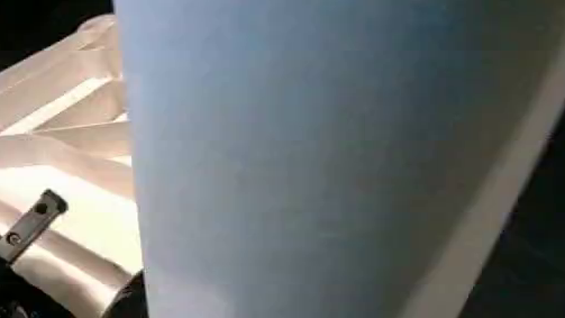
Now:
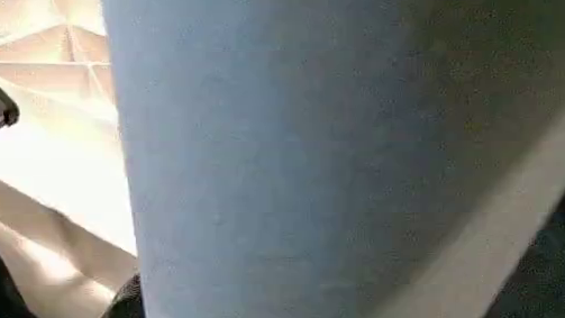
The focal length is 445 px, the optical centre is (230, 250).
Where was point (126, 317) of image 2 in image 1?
on the gripper
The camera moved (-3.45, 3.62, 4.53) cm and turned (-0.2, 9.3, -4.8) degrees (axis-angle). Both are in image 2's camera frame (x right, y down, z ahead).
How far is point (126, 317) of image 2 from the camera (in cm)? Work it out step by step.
In image 1: it moves with the camera, so can't triangulate
Depth ≈ 7.8 cm
